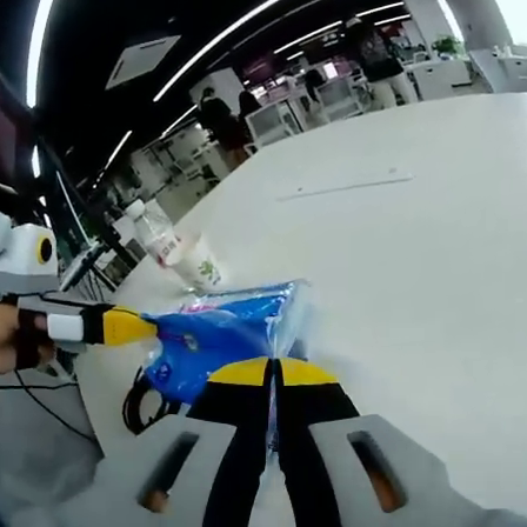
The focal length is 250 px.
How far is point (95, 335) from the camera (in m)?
0.158
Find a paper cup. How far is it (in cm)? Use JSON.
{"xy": [192, 261], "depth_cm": 34.0}
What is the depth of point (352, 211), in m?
0.361
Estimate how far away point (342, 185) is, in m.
0.440
